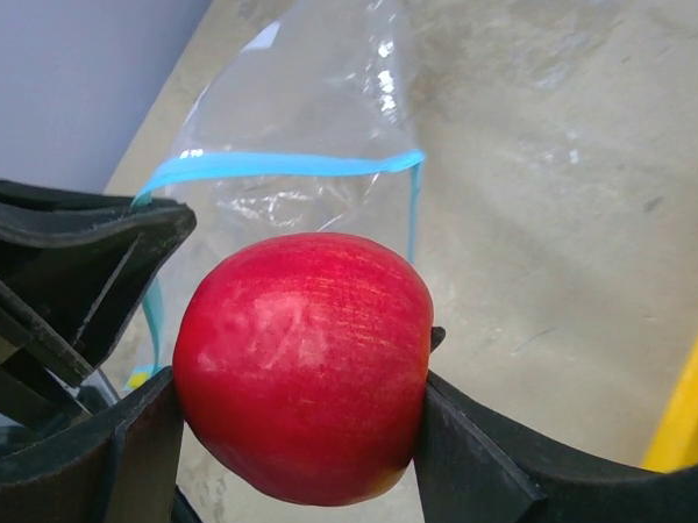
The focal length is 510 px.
For a two-finger grasp, how wide is the red fruit at x=303, y=349? Round it.
Answer:
Around 6cm, I'd say.
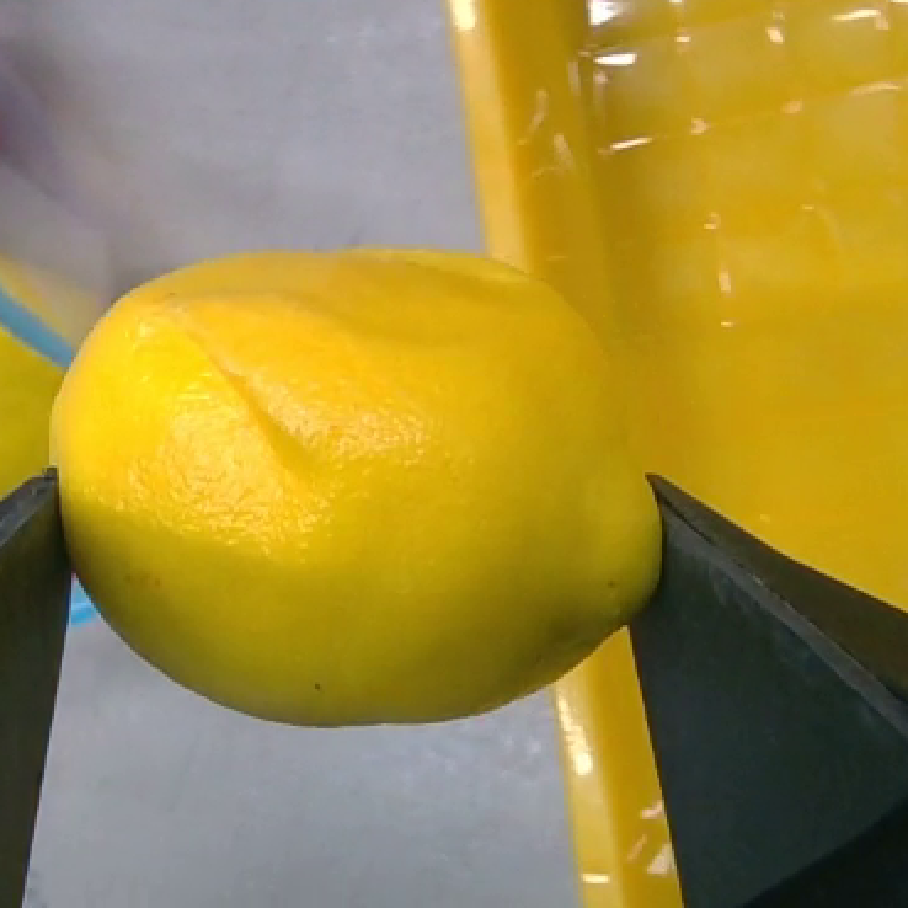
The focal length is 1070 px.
For a two-finger grasp, how wide is the glossy yellow toy lemon at x=358, y=508? Round it.
Answer:
Around 7cm, I'd say.
